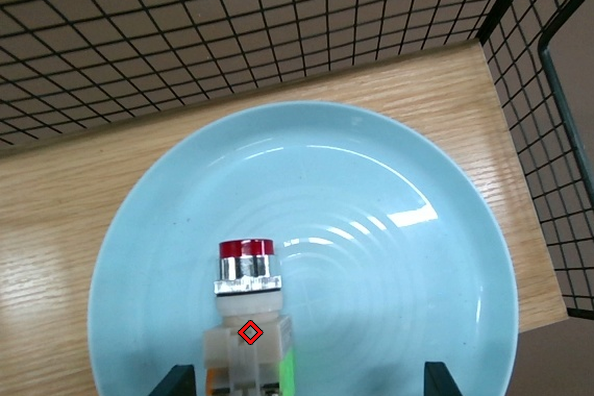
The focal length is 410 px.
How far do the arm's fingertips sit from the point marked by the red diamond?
around 3.1 centimetres

